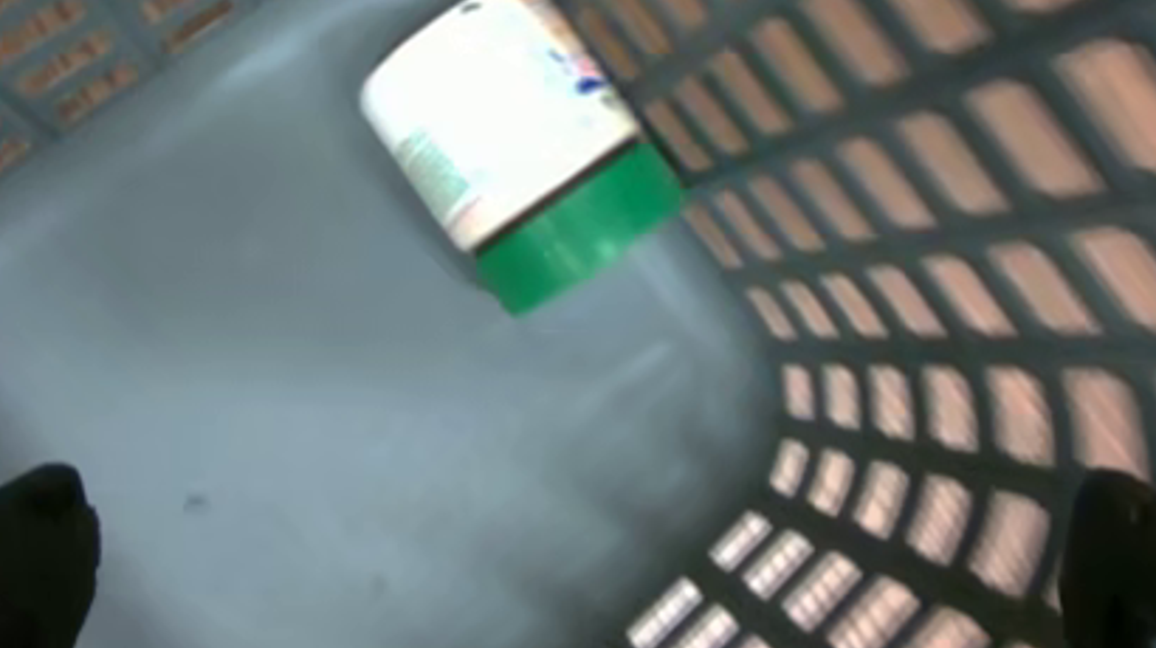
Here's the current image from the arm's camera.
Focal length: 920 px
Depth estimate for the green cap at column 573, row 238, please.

Around 10.2 in

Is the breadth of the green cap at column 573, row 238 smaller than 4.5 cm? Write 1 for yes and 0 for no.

1

